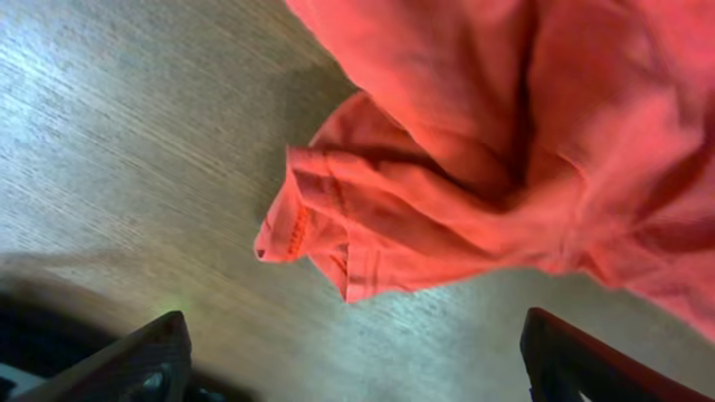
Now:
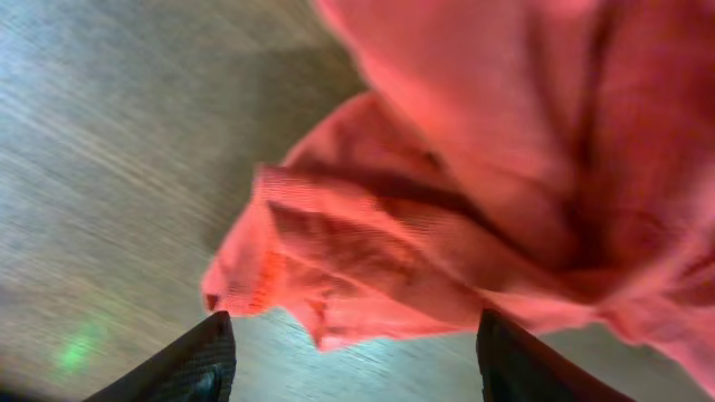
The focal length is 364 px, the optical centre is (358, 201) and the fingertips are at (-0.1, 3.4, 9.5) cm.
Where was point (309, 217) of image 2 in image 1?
[322, 178]
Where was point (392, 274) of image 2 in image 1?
[385, 219]
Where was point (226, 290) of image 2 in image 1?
[270, 242]
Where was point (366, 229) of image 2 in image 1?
[363, 185]
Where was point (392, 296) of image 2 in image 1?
[385, 235]
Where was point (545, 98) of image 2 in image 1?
[480, 82]
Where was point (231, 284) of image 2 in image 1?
[273, 235]
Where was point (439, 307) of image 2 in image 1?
[421, 242]
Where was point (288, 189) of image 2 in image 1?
[306, 159]
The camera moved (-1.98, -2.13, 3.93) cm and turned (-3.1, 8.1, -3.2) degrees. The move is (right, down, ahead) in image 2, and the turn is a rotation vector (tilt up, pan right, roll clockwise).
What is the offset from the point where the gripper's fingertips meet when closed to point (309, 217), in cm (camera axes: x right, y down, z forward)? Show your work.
Match in image 1: (322, 178)
Lens distortion: small
Corrected for the turn = (322, 178) rotated by (3.1, -8.1, 3.2) degrees = (271, 154)
Disparity in y = 154 - 217 = -63 px
Pixels from centre = 154 - 201 = -47 px
Depth = (focal length * move down - pixels from centre * move ahead) / disparity = (364 * (-2.13) - (-47) * 3.93) / (-63) = (-775.32 - (-184.71)) / (-63) = -590.61 / (-63) = 9.4 cm
Right of the camera = (x - centre x) * depth / focal length = (309 - 358) * 9.4 / 364 = -1.3 cm
Down from the camera = (y - centre y) * depth / focal length = (217 - 201) * 9.4 / 364 = 0.4 cm
Offset = (right, down, depth) - fingertips = (-1.3, 0.4, 9.4) - (-0.1, 3.4, 9.5) = (-1.2, -3.0, -0.1) cm
Between the fingers? no
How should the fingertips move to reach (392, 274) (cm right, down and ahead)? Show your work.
Match in image 1: (385, 219)
Lens distortion: small
Corrected for the turn = (385, 219) rotated by (3.1, -8.1, 3.2) degrees = (333, 199)
Disparity in y = 199 - 274 = -75 px
Pixels from centre = 199 - 201 = -2 px
Depth = (focal length * move down - pixels from centre * move ahead) / disparity = (364 * (-2.13) - (-2) * 3.93) / (-75) = (-775.32 - (-7.86)) / (-75) = -767.46 / (-75) = 10.2 cm
Right of the camera = (x - centre x) * depth / focal length = (392 - 358) * 10.2 / 364 = 1.0 cm
Down from the camera = (y - centre y) * depth / focal length = (274 - 201) * 10.2 / 364 = 2.0 cm
Offset = (right, down, depth) - fingertips = (1.0, 2.0, 10.2) - (-0.1, 3.4, 9.5) = (1.1, -1.4, 0.7) cm
Between the fingers? maybe
